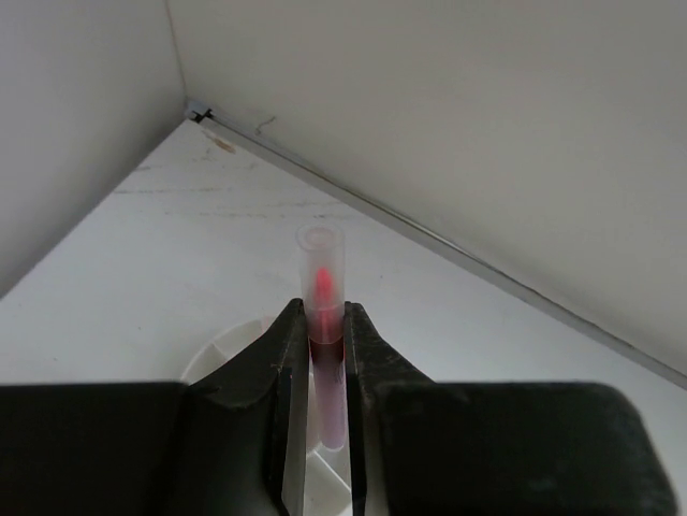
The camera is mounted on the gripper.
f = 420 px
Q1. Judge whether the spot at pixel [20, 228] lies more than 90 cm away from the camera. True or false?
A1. False

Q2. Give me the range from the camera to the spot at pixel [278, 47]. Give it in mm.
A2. 407 mm

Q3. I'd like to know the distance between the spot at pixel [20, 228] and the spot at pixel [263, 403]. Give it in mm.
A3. 443 mm

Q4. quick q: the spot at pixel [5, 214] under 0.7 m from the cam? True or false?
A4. True

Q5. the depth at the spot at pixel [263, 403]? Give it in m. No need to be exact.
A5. 0.06 m

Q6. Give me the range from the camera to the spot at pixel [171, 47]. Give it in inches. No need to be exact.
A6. 18 in

